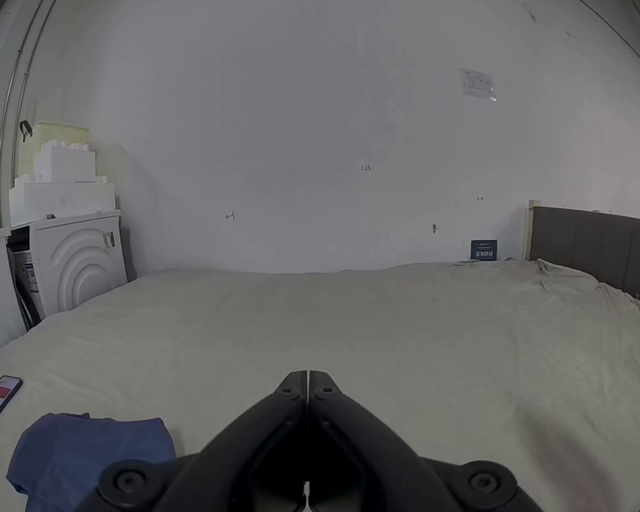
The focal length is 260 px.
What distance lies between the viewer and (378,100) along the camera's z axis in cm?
107.2

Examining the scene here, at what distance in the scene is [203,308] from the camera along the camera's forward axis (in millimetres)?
704

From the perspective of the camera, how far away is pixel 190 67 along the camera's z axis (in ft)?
3.334

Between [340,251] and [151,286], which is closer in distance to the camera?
[151,286]

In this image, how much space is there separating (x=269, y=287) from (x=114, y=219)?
888 mm

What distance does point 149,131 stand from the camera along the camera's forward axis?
3.546 feet

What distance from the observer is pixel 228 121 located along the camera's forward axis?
1087mm

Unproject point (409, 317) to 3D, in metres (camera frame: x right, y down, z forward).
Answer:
(0.236, 0.159, 0.645)

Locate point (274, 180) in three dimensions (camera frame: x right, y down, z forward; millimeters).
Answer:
(-207, -346, 1146)

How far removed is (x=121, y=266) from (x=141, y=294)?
1.488ft

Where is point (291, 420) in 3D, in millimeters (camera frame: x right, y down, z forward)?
(-9, 55, 75)

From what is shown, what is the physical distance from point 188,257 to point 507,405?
4.436 ft

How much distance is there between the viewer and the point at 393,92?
1.062 meters

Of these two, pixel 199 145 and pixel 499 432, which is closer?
pixel 499 432

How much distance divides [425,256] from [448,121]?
27.42 inches

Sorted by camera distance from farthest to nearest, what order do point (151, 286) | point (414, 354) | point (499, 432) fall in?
point (151, 286), point (414, 354), point (499, 432)

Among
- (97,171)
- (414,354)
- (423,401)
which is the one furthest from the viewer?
(97,171)

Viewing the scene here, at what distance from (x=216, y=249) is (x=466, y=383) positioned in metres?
1.160

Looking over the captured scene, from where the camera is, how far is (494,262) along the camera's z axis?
3.572 ft

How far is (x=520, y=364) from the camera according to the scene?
0.386m

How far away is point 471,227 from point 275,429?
1.384m

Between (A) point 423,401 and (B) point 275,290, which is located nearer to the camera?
(A) point 423,401

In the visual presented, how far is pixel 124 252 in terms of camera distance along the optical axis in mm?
1206
